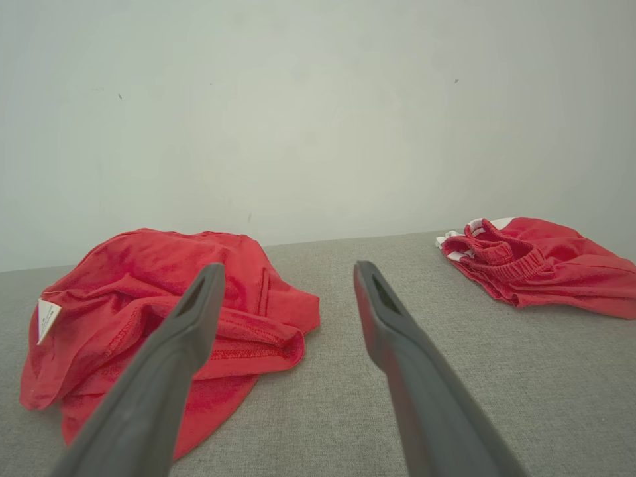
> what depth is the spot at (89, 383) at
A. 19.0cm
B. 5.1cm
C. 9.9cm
A
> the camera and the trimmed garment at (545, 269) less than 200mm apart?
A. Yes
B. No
B
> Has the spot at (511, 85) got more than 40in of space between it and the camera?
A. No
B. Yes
A
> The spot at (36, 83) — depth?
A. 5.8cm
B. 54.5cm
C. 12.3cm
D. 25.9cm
B
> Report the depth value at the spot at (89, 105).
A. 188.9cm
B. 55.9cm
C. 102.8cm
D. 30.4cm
B
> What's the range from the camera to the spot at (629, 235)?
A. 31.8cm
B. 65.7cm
B
